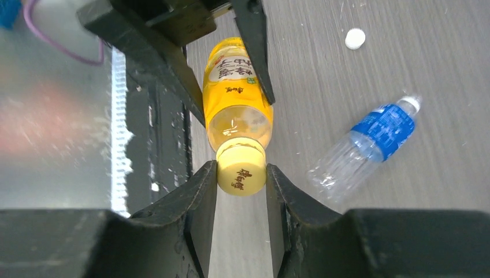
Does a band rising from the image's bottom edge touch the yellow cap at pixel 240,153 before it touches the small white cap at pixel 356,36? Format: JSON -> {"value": "yes"}
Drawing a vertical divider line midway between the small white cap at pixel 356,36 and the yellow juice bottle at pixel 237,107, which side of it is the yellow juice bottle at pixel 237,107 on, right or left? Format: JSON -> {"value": "left"}
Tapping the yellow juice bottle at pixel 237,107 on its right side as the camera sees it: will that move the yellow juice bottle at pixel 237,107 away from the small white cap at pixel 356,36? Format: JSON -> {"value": "yes"}
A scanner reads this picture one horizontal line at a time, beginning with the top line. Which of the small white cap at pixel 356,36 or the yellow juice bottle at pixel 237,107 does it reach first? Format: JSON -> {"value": "the small white cap"}
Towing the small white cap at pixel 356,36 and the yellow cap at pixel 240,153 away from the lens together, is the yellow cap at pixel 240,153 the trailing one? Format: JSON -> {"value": "yes"}
